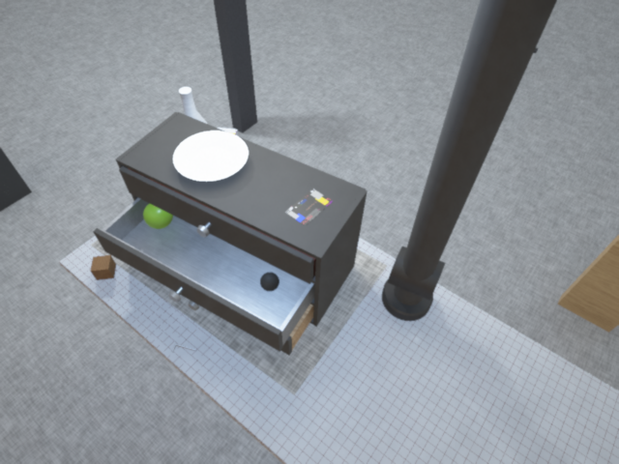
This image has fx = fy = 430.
Say the depth of the plate at column 210, row 156. Give it in millimeters.
=> 963 millimetres
Say the depth of the ball at column 269, row 281. Give it in millimeters.
=> 933 millimetres
Say the depth of the card at column 309, row 207. Give it in millimeters.
=> 879 millimetres
Say the depth of pixel column 189, row 313. Give it in millimeters.
=> 1043 millimetres
